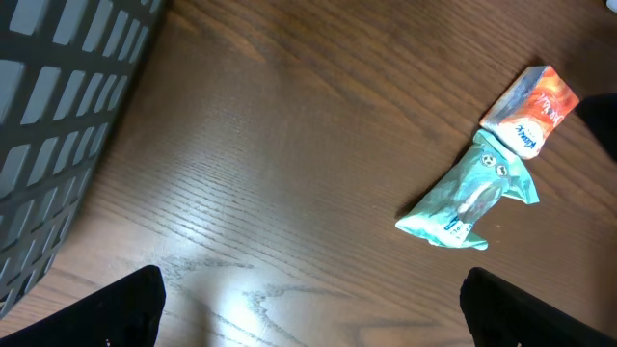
[request] If the image were mistakenly rotated a full 360 degrees, which side of centre would the green packet @ (489, 174) land on, right or left?
[reply] Right.
[request] If you read the image row by row starting at the top edge, which of the orange wrapper @ (538, 100) or the green packet @ (489, 174) comes up first?
[reply] The orange wrapper.
